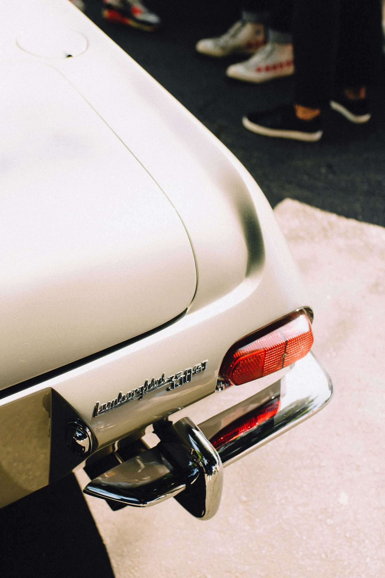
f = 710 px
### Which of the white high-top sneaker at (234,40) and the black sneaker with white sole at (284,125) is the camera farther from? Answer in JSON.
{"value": "white high-top sneaker"}

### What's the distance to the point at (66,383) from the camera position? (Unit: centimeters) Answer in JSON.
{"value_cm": 89.1}

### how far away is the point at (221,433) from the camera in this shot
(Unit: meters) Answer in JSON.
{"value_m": 1.069}

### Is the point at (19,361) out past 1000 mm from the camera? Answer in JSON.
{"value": false}

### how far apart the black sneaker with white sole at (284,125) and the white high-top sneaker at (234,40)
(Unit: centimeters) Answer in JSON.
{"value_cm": 72.2}

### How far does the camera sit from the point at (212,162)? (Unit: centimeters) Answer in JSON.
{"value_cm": 103.7}

